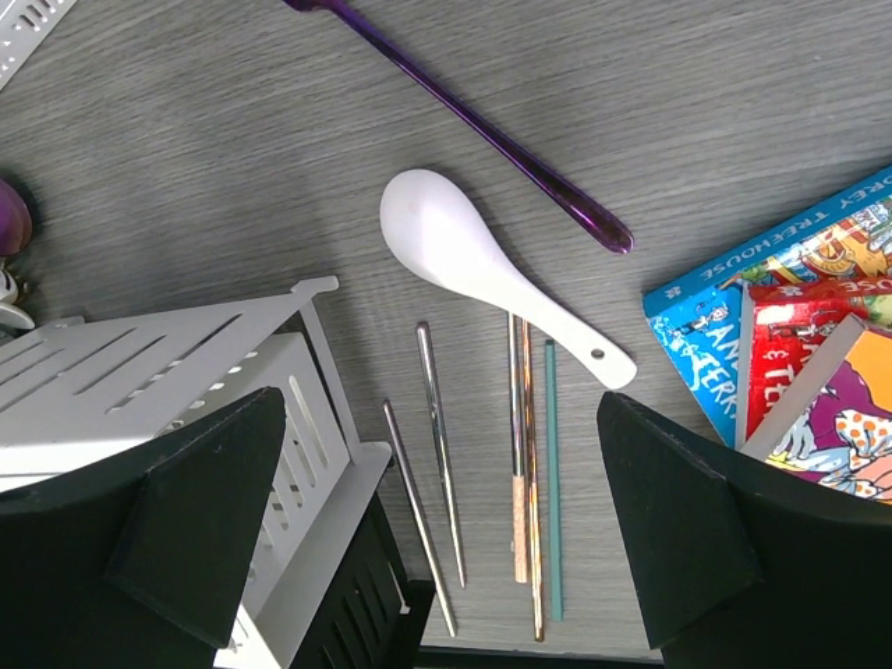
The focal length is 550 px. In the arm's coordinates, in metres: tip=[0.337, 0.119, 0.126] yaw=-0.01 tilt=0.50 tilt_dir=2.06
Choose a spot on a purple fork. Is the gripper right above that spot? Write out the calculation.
Purple fork: pixel (587, 212)
Where the gripper would land: (498, 285)
Error right in the image ≈ 0.033 m
Error up in the image ≈ 0.031 m
Image right, in the arm's axes = (cos(yaw), sin(yaw)) = (cos(-0.01), sin(-0.01)) = (1.000, -0.010)
Image up, in the arm's axes = (-sin(yaw), cos(yaw)) = (0.010, 1.000)
Move = error right × image right + error up × image up = 0.033 × (1.000, -0.010) + 0.031 × (0.010, 1.000) = (0.033, 0.031) m
Goal = tip + move = (0.337, 0.119) + (0.033, 0.031) = (0.370, 0.150) m
Distance to move = √(0.033² + 0.031²) = 0.045 m
Lined up (within 0.02 m)? 0.045 ≥ 0.02, so no
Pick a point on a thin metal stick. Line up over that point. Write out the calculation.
Thin metal stick: pixel (388, 410)
Where the gripper would land: (498, 285)
Error right in the image ≈ -0.058 m
Error up in the image ≈ -0.081 m
Image right, in the arm's axes = (cos(yaw), sin(yaw)) = (cos(-0.01), sin(-0.01)) = (1.000, -0.010)
Image up, in the arm's axes = (-sin(yaw), cos(yaw)) = (0.010, 1.000)
Move = error right × image right + error up × image up = -0.058 × (1.000, -0.010) + (-0.081) × (0.010, 1.000) = (-0.059, -0.080) m
Goal = tip + move = (0.337, 0.119) + (-0.059, -0.080) = (0.278, 0.039) m
Distance to move = √((-0.059)² + (-0.080)²) = 0.099 m
Lined up already (within 0.02 m)? 0.099 ≥ 0.02, so no
